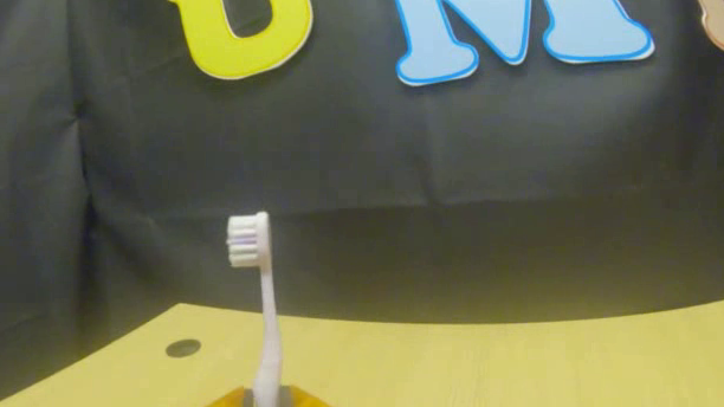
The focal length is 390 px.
Query: Give the depth of pixel (383, 278) relative to the camera.
Result: 562 mm
Query: Pixel (497, 24) is how far from the camera?
Result: 420 mm
Query: Checking: how far is pixel (5, 275) from my camera right now?
Result: 554 mm
Query: Determine whether pixel (550, 199) is positioned farther from the camera than pixel (128, 186). (Y/N)
Result: N
Query: Next: pixel (108, 15) or pixel (285, 62), which is closer to the camera?
Result: Pixel (285, 62)
Query: Quick check: how far is pixel (383, 278) from pixel (108, 15)?
Result: 909 mm
Query: Distance of pixel (497, 24) relative to pixel (550, 199)?
Result: 254 mm
